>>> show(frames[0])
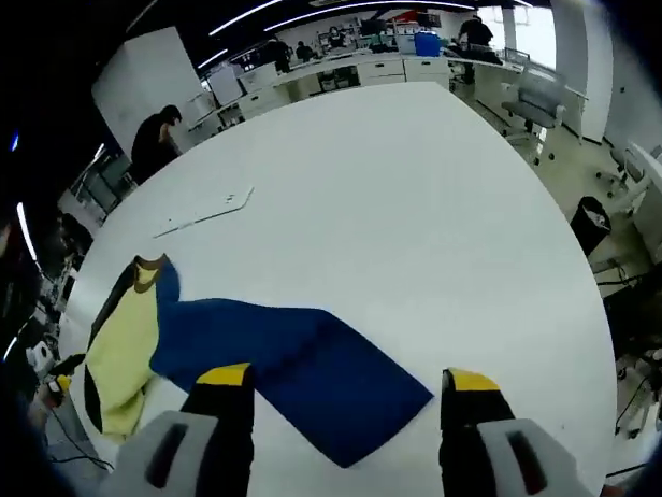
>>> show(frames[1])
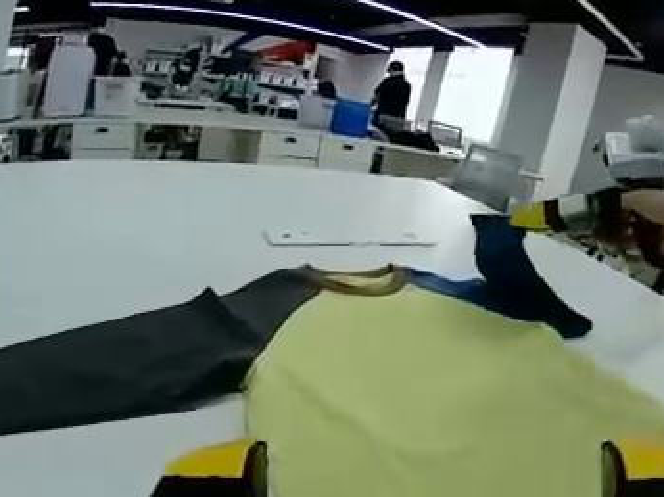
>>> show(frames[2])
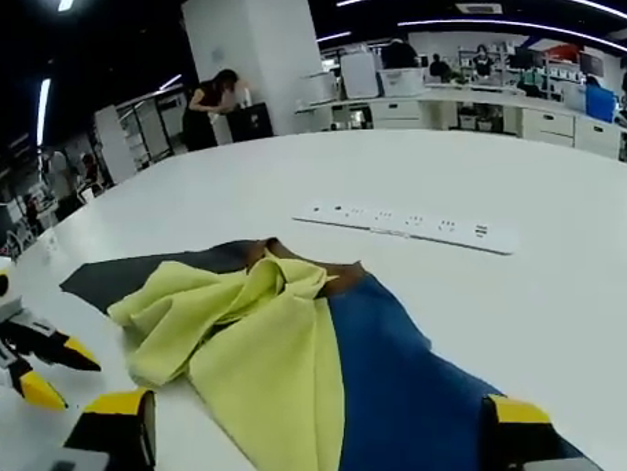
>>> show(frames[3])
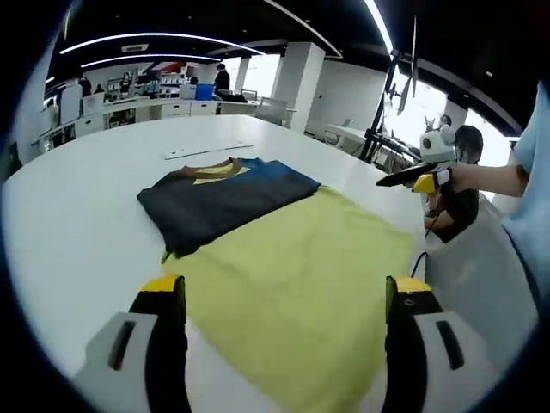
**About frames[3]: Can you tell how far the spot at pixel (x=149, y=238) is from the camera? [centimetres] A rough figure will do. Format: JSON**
{"value_cm": 18}

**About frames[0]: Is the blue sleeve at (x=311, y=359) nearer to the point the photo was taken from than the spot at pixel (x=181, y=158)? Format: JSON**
{"value": true}

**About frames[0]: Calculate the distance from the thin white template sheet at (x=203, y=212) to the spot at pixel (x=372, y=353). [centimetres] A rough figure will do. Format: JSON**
{"value_cm": 38}

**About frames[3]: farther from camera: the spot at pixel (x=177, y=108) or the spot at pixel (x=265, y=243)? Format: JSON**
{"value": "spot at pixel (x=177, y=108)"}

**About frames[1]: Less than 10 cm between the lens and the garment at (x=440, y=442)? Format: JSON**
{"value": false}

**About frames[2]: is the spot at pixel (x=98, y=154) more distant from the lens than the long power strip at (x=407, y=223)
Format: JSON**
{"value": true}

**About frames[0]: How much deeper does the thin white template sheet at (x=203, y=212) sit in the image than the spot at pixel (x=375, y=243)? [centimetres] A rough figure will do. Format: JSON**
{"value_cm": 16}

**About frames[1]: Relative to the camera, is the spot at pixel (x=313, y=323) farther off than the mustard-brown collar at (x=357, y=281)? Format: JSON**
{"value": false}

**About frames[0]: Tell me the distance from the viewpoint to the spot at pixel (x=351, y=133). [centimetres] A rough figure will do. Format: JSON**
{"value_cm": 39}

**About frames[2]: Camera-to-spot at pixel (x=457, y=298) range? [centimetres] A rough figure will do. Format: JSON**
{"value_cm": 23}

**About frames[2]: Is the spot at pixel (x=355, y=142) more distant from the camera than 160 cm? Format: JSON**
{"value": false}

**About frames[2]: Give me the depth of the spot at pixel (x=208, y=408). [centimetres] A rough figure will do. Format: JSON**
{"value_cm": 18}

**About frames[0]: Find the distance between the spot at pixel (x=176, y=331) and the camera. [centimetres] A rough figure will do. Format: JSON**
{"value_cm": 22}

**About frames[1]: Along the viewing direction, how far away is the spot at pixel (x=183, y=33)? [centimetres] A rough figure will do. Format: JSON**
{"value_cm": 574}

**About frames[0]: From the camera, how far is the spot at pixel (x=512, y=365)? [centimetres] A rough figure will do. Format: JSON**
{"value_cm": 11}

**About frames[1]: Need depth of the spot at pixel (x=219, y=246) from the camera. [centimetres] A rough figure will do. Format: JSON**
{"value_cm": 53}

